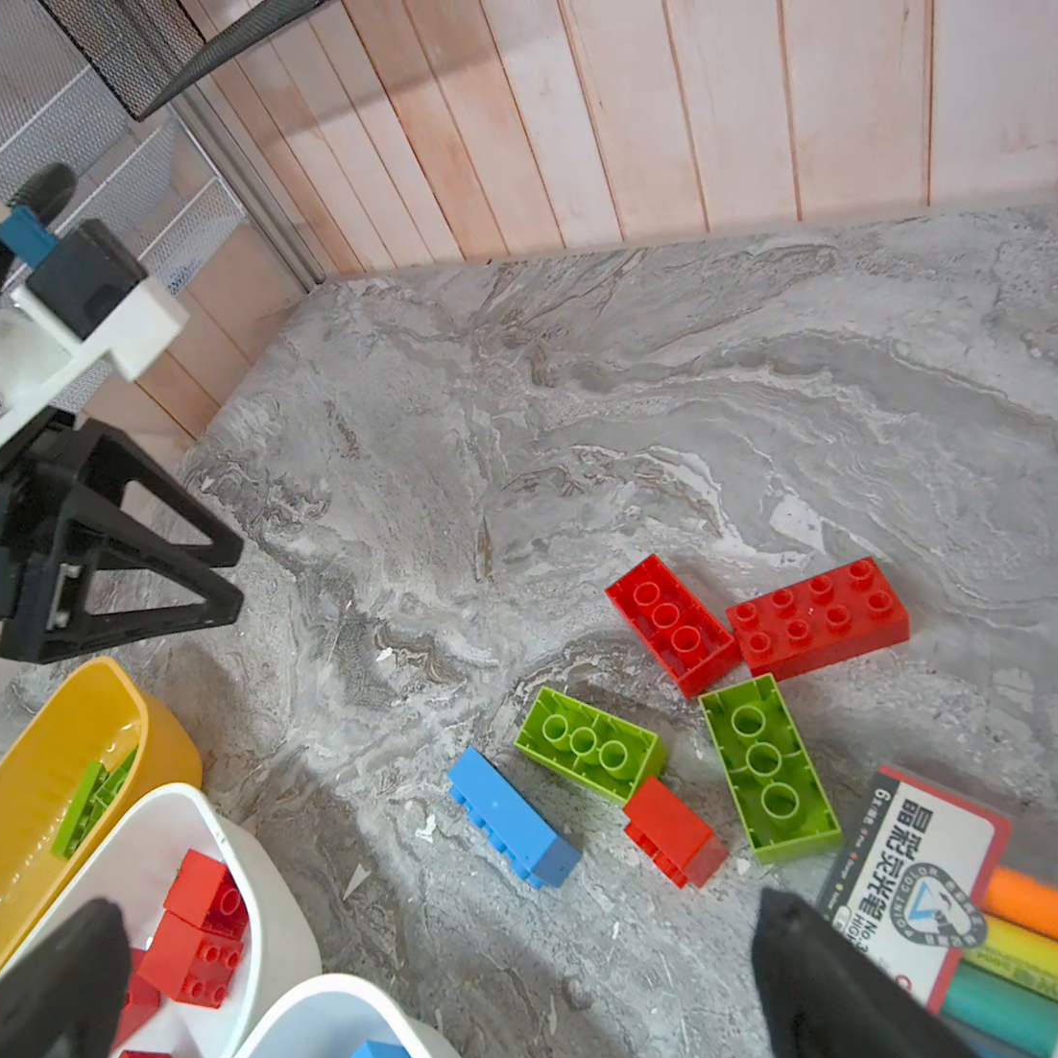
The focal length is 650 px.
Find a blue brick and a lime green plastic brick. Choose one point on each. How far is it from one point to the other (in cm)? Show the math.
Blue brick: pixel (532, 846), depth ≈ 28.2 cm
Lime green plastic brick: pixel (781, 802), depth ≈ 25.8 cm
Difference in the image plane ≈ 10.0 cm
Depth difference = 28.2 - 25.8 = 2.4 cm
Total distance = √(difference in the image plane² + depth difference²) = √(10.0² + 2.4²) = 10.3 cm
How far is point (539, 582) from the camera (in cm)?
39.7
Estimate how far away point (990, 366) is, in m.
0.321
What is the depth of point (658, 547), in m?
0.366
